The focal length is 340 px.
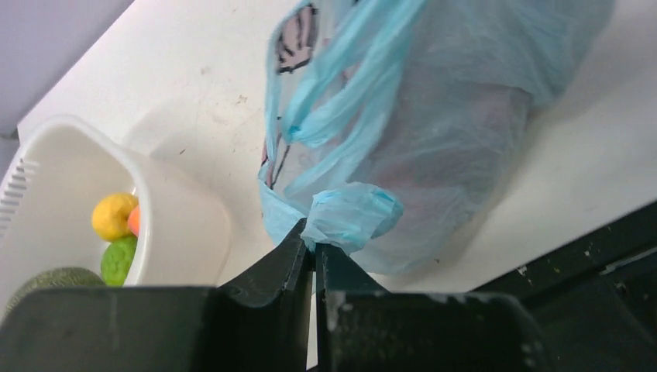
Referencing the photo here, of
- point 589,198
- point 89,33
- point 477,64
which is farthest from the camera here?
point 89,33

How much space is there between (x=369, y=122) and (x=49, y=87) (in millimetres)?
809

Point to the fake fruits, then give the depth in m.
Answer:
[114, 216], 0.440 m

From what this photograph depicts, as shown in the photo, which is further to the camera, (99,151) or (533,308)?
(99,151)

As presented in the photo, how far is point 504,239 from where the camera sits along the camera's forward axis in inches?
12.07

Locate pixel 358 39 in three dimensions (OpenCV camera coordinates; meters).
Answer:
(0.017, -0.081, 0.179)

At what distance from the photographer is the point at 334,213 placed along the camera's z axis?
0.113 meters

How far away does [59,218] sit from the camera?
0.460 m

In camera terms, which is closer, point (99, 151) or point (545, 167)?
point (545, 167)

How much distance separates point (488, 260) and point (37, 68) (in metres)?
0.865

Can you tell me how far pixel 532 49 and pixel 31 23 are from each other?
2.584 ft

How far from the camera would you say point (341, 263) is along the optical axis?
0.311ft

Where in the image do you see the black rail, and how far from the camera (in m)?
(589, 256), 0.278 m

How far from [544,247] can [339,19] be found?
0.258 m

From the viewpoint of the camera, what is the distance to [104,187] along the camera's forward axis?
1.580 feet

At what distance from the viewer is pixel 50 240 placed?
18.22 inches

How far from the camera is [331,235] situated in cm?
11.4

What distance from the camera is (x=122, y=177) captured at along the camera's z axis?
48.6 centimetres

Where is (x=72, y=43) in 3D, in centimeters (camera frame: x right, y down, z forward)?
(-49.7, -28.8, 64.8)
